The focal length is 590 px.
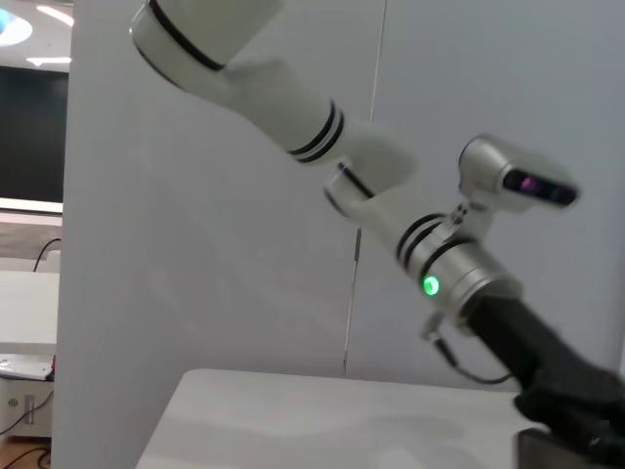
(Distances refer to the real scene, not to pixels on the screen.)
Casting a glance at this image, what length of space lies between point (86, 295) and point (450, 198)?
1.627ft

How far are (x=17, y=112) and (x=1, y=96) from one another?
0.598 feet

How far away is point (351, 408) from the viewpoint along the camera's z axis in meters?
0.713

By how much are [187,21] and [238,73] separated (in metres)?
0.060

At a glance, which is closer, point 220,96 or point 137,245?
point 220,96

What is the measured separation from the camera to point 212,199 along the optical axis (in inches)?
30.24

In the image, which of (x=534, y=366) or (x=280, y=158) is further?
(x=280, y=158)

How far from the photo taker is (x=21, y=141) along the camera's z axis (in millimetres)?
5058

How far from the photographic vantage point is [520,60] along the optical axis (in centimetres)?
77.3

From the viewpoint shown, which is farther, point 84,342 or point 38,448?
point 38,448

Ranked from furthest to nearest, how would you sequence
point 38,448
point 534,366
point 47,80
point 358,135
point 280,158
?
1. point 47,80
2. point 38,448
3. point 280,158
4. point 358,135
5. point 534,366

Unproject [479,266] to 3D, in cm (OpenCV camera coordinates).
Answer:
(13.4, 2.5, 49.5)

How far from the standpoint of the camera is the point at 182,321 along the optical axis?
788mm

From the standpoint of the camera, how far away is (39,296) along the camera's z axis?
106.5 cm

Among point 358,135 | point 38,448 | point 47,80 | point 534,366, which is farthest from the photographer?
point 47,80

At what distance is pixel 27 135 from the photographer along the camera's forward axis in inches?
199.04

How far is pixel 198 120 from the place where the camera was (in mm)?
754

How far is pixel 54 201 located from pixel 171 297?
484.6 cm

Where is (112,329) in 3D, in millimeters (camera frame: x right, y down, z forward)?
(-272, 123, 785)

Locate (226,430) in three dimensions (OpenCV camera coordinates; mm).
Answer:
(-98, 204, 627)

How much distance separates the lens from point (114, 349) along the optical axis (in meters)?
0.788

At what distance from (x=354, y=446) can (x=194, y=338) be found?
0.276 meters

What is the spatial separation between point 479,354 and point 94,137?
585 millimetres
